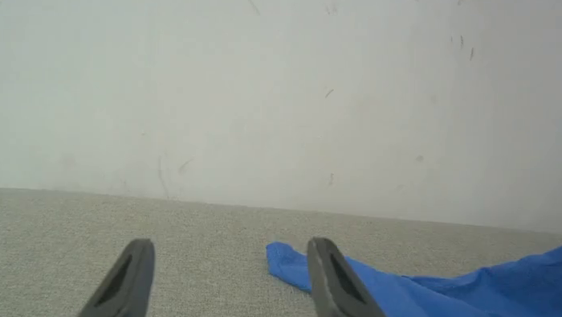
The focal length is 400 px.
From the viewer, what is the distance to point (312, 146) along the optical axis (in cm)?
59.9

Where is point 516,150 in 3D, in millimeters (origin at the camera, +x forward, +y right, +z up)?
(619, 348, 11)

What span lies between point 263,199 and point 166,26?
11.23 inches

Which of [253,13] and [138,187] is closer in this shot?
[253,13]

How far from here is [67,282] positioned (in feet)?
0.956

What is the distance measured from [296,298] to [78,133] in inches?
17.18

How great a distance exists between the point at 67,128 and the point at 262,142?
0.289m

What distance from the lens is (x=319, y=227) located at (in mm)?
437

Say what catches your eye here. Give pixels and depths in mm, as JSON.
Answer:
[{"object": "white wall", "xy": [215, 34], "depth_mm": 534}]

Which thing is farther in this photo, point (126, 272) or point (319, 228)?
point (319, 228)

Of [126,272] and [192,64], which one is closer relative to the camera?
[126,272]

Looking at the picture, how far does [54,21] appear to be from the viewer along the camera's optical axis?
0.513 meters

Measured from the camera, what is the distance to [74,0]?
19.92 inches

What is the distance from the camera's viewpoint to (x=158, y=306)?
0.275m

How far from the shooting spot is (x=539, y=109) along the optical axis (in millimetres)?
597

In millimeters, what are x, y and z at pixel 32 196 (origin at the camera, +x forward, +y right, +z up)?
(435, -289, -44)

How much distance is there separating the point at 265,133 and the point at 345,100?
121 millimetres

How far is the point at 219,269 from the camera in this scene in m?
0.329
